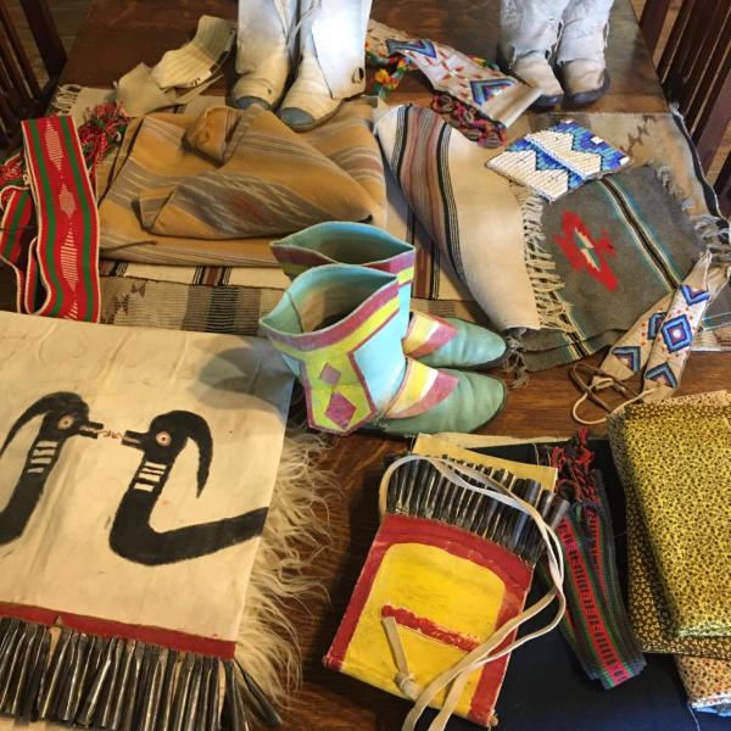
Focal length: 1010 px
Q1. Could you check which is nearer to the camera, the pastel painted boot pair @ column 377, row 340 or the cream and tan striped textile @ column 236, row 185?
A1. the pastel painted boot pair

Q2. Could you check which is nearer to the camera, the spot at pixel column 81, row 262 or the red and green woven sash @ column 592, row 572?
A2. the red and green woven sash @ column 592, row 572

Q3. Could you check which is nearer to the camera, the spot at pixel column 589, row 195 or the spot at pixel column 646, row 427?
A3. the spot at pixel column 646, row 427

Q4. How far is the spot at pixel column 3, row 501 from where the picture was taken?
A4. 1.28 meters

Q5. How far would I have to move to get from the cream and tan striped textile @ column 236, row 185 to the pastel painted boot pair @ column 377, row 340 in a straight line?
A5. 0.41 meters

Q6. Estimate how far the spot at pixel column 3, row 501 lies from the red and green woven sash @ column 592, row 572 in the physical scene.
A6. 0.75 meters

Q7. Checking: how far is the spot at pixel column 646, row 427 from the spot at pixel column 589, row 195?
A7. 0.51 meters

